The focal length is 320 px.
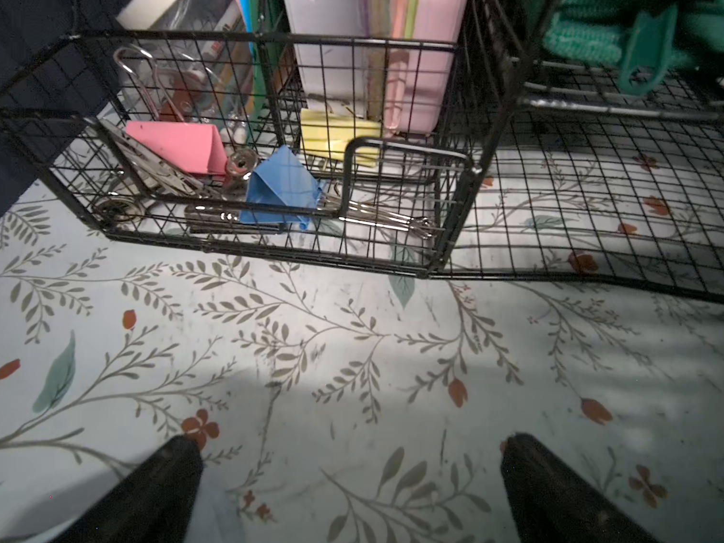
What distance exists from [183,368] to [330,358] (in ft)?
0.216

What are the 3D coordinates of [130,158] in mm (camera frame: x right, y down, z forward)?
(-112, -52, 150)

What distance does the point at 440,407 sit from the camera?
0.456 feet

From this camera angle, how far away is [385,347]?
0.496ft

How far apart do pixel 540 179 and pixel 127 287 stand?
9.83 inches

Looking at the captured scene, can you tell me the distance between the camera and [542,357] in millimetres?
152

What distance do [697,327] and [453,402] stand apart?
0.128m

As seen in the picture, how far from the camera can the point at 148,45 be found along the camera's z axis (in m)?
0.150

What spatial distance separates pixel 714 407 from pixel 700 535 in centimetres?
5.1

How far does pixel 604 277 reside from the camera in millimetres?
174

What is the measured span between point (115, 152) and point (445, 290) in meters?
0.159

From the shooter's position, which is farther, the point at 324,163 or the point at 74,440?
the point at 324,163

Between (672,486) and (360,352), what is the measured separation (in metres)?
0.127

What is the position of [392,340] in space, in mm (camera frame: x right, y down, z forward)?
(14, 30, 153)

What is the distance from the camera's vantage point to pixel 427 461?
0.128 meters

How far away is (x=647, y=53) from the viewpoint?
9.7 centimetres

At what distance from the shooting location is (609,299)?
17.0 centimetres

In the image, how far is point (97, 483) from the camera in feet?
0.386

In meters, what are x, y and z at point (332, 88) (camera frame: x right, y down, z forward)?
(-0.016, -0.091, 0.170)

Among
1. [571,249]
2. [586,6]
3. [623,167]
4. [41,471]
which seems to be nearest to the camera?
[586,6]

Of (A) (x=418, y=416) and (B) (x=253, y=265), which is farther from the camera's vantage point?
(B) (x=253, y=265)

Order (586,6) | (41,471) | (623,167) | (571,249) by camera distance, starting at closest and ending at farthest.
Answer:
(586,6)
(41,471)
(571,249)
(623,167)

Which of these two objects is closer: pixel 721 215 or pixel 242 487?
pixel 242 487
